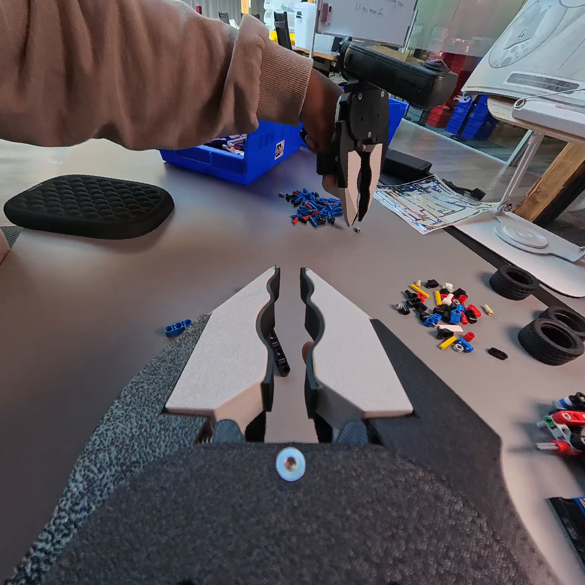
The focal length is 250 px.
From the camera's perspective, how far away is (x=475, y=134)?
3783 millimetres

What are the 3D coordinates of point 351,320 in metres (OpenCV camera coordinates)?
(0.022, 0.011, 0.094)

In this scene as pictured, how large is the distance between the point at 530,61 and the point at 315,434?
0.535 meters

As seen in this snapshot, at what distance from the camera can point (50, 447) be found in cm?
15.6

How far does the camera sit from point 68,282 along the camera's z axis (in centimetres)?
24.9

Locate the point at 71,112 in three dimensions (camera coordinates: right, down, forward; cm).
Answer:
(-21.2, -17.3, 23.5)

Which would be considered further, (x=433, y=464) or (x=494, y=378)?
(x=494, y=378)

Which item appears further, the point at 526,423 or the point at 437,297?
the point at 437,297

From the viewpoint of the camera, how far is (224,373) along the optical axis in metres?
0.073

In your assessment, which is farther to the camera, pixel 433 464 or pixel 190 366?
pixel 190 366

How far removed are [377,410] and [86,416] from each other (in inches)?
8.02

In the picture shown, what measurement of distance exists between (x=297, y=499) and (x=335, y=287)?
24.9 cm

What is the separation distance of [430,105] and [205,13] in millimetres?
7324

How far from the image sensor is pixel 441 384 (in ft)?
0.230

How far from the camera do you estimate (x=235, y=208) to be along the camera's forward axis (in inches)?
15.16

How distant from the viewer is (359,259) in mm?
327

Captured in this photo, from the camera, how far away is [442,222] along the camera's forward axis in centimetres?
41.3
